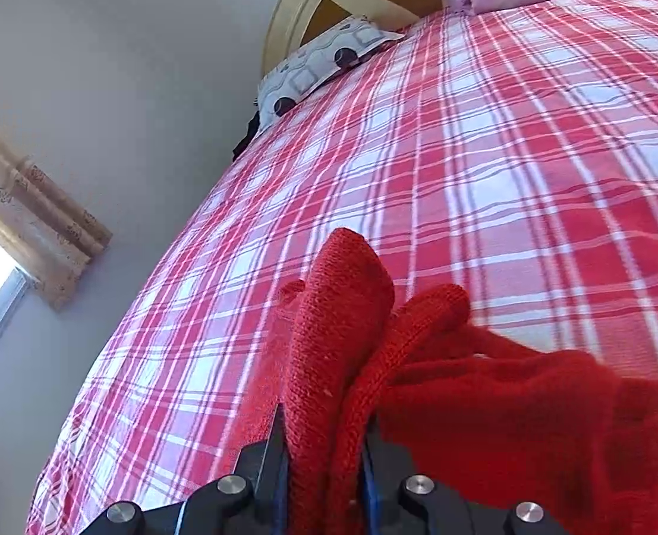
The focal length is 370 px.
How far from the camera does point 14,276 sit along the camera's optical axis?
1.145 metres

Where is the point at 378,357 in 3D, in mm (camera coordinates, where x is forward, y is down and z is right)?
(125, 31, 17)

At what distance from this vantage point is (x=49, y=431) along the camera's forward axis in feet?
3.501

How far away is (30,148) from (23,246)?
473mm

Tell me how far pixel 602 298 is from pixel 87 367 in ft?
5.433

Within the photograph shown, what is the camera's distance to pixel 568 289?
0.192 meters

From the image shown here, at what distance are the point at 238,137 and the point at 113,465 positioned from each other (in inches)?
75.78

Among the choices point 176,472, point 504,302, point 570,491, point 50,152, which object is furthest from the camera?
point 50,152

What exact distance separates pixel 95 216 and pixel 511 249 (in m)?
1.668

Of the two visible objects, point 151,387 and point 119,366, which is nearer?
point 151,387

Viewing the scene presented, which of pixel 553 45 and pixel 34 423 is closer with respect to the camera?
pixel 553 45

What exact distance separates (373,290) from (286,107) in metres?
1.204

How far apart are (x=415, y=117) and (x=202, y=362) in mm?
450

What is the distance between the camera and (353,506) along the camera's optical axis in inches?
3.34

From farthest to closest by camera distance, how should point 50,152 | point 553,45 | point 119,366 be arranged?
point 50,152 > point 119,366 > point 553,45

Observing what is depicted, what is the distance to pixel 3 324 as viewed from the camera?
1038 mm

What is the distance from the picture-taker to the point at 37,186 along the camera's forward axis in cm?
116.7

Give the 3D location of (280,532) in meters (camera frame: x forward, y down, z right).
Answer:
(0.064, 0.057, -0.010)

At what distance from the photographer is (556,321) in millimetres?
185

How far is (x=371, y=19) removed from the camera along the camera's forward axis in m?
1.282

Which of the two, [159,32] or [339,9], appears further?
[159,32]

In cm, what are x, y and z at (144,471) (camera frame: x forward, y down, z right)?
(32.4, 22.0, -20.7)

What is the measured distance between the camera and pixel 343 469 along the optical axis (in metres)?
0.090
